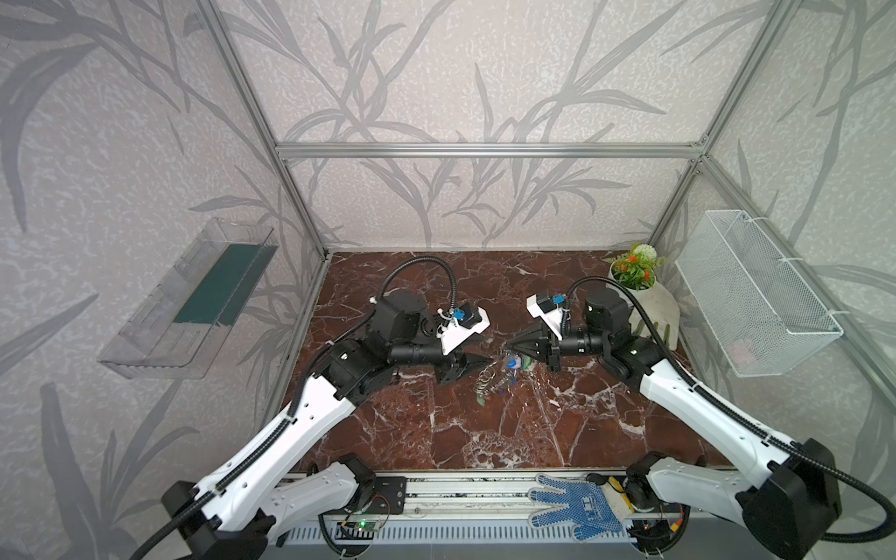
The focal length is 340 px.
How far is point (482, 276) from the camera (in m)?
1.175
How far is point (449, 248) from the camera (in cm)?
127.1
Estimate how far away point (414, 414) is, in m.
0.869
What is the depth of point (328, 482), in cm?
58.9
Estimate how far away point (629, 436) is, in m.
0.838
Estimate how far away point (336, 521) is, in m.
0.724
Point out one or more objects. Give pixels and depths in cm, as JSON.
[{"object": "green circuit board", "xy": [365, 525], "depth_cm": 71.7}, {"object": "white wire mesh basket", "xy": [768, 318], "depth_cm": 63.8}, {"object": "blue dotted work glove", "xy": [603, 510], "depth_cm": 71.8}]
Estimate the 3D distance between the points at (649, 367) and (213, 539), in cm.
59.6
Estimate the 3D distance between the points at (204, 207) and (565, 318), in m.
0.784
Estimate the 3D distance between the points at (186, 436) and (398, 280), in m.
0.652
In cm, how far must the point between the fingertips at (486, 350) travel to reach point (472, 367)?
4.6
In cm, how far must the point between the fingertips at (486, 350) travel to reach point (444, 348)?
10.2
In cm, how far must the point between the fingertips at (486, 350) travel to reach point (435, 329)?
10.5
